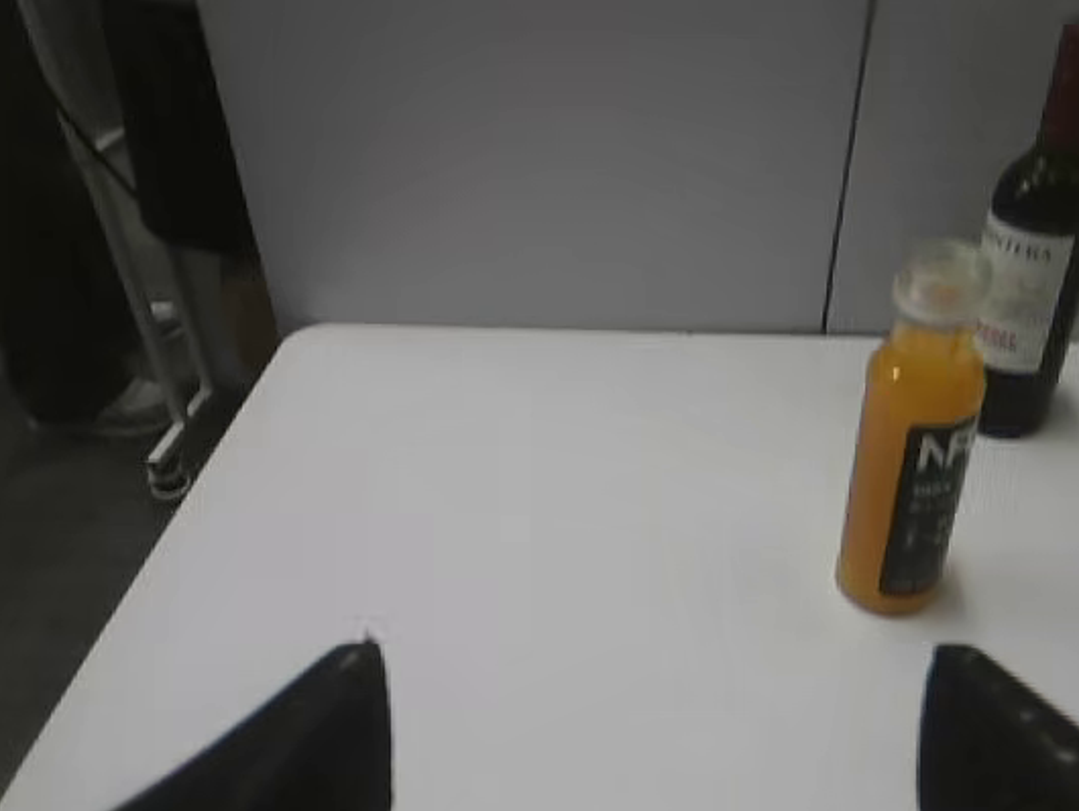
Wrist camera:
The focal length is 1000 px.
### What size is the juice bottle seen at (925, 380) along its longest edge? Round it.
approximately 8 in

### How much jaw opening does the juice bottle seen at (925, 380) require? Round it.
approximately 2 in

